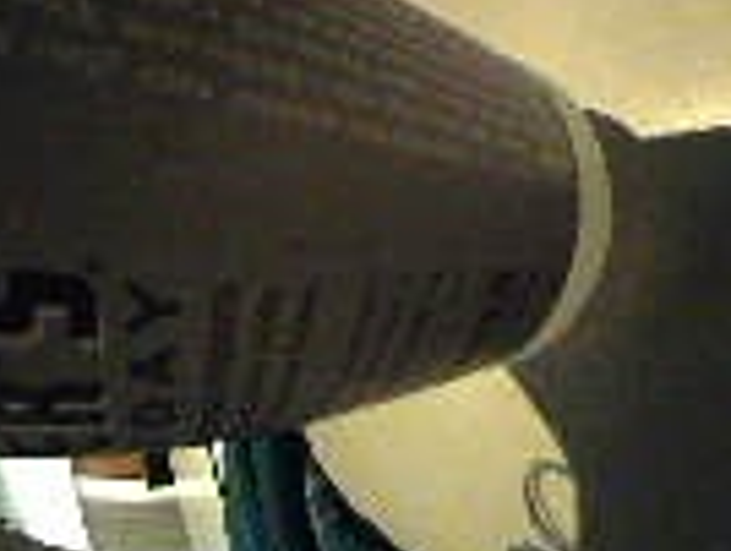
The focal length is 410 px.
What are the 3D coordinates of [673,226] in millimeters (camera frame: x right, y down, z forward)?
(73, -9, 79)

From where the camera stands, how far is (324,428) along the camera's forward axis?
0.251 meters

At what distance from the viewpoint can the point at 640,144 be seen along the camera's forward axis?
0.282ft

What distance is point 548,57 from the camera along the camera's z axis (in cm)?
11.5

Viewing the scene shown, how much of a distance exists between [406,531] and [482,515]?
5.8 centimetres

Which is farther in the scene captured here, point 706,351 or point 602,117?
point 602,117

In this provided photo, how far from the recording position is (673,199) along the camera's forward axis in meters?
0.079

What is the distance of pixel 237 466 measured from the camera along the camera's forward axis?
27.0 cm

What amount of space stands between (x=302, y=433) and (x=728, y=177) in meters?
0.273

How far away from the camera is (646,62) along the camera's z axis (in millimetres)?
84

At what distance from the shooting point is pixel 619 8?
0.090 metres

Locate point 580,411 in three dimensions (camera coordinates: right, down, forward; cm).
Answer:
(5.6, 4.1, 10.3)

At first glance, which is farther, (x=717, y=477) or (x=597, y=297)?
(x=597, y=297)

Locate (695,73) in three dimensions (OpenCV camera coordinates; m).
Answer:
(0.082, -0.050, 0.071)

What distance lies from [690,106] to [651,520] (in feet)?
0.368

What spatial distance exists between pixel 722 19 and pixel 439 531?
0.209 metres

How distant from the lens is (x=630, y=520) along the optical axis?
8.9cm

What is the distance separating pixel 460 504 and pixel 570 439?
0.063 m

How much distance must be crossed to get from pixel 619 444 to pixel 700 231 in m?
0.061

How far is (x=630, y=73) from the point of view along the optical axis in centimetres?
8.9

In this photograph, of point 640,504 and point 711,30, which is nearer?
point 711,30
